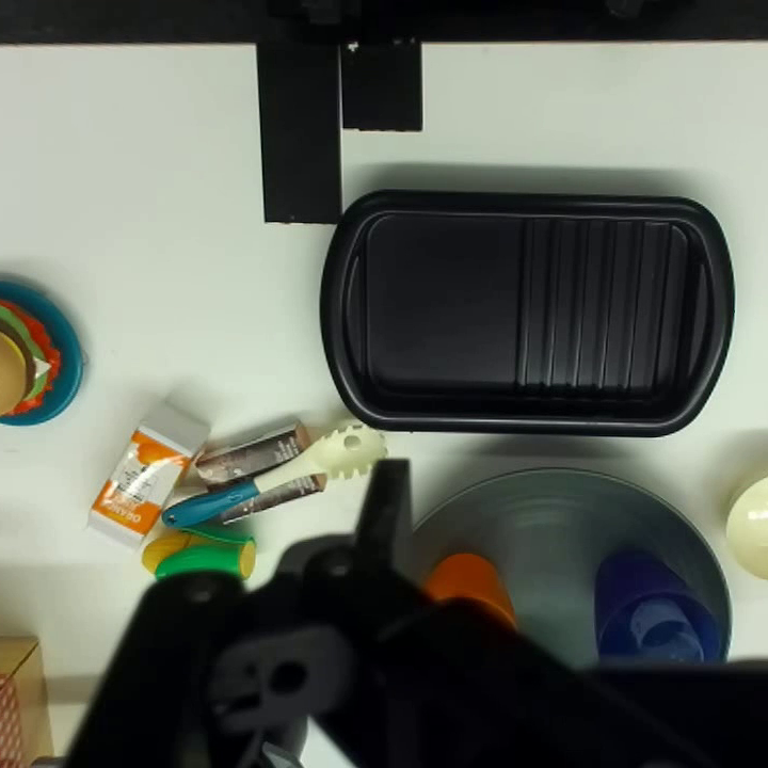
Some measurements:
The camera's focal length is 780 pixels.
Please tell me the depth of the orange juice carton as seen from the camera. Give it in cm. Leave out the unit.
49.6
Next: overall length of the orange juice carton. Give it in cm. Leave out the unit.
9.3
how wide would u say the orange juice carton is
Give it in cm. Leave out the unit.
3.7
